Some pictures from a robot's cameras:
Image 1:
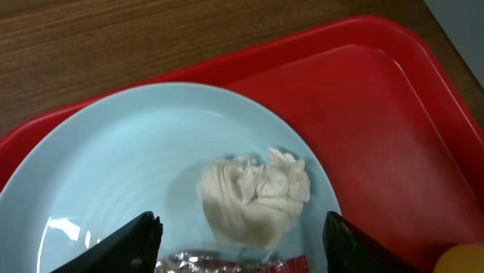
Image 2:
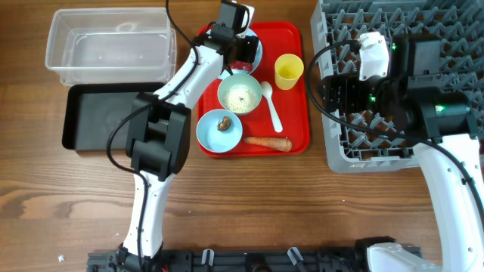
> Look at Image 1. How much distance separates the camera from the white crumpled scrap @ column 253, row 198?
0.151 m
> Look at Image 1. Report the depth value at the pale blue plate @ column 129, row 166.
0.152 m
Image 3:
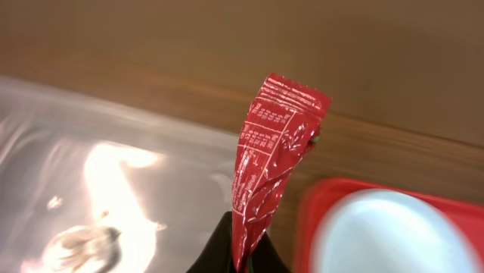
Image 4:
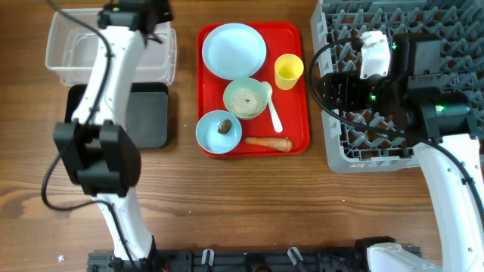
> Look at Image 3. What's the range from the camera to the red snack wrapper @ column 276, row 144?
0.075 m
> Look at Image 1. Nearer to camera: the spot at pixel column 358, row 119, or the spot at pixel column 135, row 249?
the spot at pixel column 135, row 249
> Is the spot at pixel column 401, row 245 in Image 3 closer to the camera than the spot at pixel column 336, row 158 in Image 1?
no
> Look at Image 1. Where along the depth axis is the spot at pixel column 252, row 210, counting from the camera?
0.148 m
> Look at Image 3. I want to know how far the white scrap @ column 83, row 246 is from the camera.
0.260 m
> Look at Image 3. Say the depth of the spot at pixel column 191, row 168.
0.302 m
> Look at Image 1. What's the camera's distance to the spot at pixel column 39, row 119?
0.144 m
